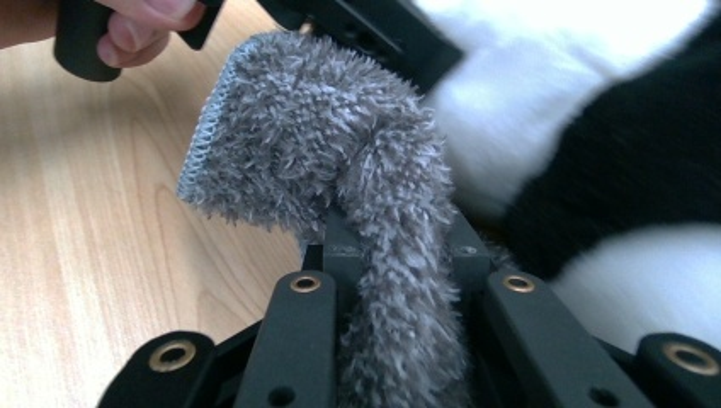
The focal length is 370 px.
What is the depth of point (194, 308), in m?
0.141
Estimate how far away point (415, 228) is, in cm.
8.0
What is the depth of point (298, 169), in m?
0.095
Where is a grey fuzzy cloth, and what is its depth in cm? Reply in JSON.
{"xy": [317, 136], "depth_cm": 9.3}
